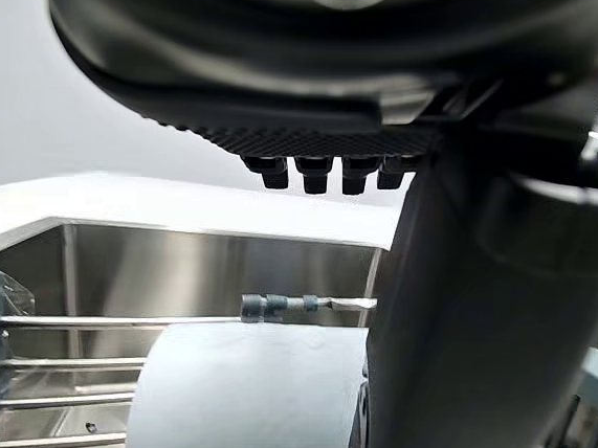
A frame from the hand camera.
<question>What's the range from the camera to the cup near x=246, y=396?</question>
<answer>0.121 m</answer>
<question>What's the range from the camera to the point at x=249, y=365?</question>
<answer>0.130 m</answer>
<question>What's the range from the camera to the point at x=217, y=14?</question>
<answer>0.043 m</answer>
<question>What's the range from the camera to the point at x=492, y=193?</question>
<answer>0.043 m</answer>
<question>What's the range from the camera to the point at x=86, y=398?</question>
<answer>0.161 m</answer>
